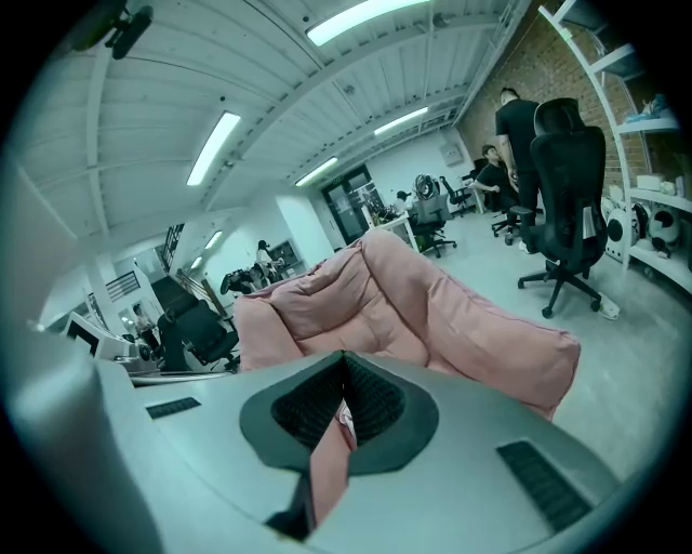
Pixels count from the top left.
The distance between the lens and the spot at pixel <449, 166> is 3.57m.
The spot at pixel <446, 264> has a depth from the camera of 2.04m.
The spot at pixel <290, 250> is at a depth of 3.81m.
The spot at pixel <230, 250> is at a depth of 4.27m.
The distance from the camera to the spot at pixel <460, 179> is 3.60m.
The spot at pixel <278, 239> appears at a camera distance of 3.80m.
The spot at pixel <404, 172> sits 4.00m from the camera.
